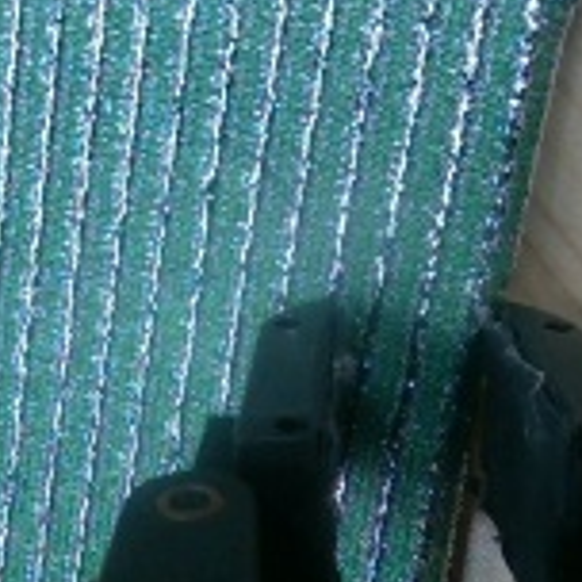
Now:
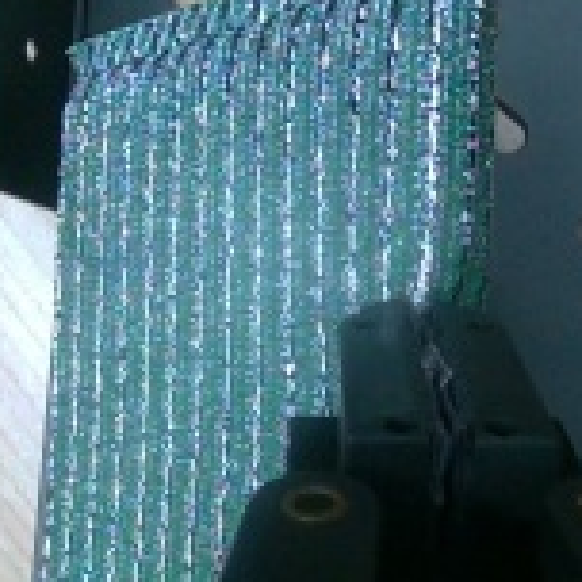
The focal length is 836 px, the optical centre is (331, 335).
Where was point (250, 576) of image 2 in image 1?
on the gripper
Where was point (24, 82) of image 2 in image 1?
out of view
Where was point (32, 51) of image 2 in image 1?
out of view
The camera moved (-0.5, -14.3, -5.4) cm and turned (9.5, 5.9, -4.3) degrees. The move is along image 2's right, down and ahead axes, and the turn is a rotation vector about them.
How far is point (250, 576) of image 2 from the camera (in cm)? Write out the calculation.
Match in image 1: it moves with the camera, so can't triangulate
Depth by eye ≈ 6.4 cm
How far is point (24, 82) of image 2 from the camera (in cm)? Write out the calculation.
Match in image 1: out of view, so can't triangulate
Depth by eye ≈ 17.4 cm
